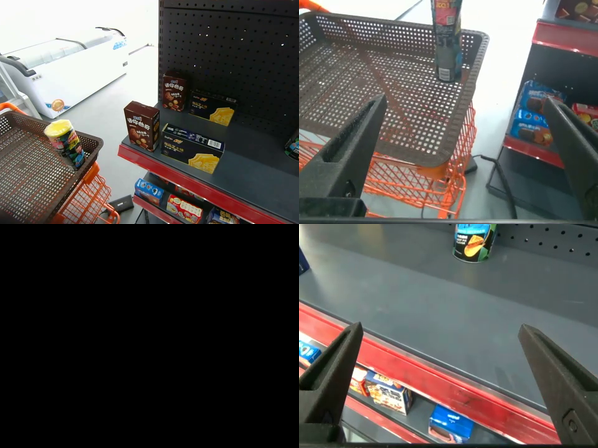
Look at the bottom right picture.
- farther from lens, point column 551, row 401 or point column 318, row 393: Point column 551, row 401
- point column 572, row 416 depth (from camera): 8.5 cm
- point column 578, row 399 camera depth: 8.1 cm
